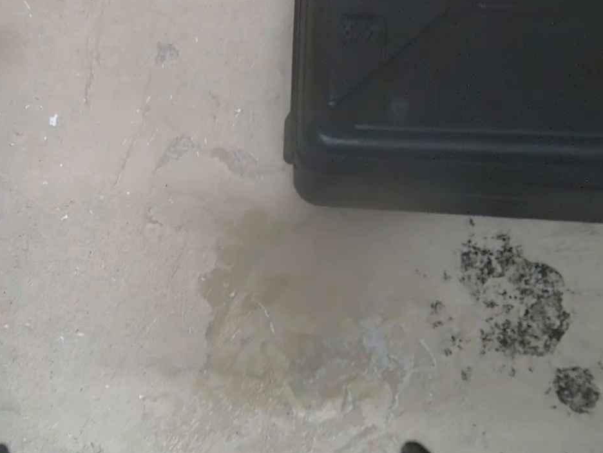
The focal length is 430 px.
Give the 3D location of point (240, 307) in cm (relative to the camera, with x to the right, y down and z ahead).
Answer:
(-3.3, 4.0, 22.9)

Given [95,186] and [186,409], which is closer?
[186,409]

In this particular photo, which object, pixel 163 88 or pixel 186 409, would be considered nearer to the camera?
pixel 186 409

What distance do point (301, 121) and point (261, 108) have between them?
0.074m

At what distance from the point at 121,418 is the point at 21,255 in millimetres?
105

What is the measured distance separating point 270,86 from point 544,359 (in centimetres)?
19.6

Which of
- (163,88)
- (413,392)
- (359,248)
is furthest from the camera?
(163,88)

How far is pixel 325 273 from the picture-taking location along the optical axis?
0.241 metres

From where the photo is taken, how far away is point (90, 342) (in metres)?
0.211

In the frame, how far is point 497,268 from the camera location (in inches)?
10.00

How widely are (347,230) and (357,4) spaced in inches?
4.13

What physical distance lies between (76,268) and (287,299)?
0.118 meters

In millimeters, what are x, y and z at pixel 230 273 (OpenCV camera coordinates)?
(-39, 24, 234)

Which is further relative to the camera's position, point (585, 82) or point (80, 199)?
point (80, 199)

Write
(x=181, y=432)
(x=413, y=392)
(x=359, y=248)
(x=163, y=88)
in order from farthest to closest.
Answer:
(x=163, y=88) > (x=359, y=248) > (x=413, y=392) > (x=181, y=432)

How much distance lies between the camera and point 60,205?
234 millimetres

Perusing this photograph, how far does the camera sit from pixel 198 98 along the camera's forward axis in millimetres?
271

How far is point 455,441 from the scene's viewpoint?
0.222 metres

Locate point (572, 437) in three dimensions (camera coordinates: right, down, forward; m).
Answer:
(0.115, 0.088, 0.230)

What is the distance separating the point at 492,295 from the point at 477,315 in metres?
0.013

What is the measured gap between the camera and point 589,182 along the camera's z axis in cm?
22.2

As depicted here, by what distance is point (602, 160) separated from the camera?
210 millimetres

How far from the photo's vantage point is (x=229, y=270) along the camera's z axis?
0.770 feet
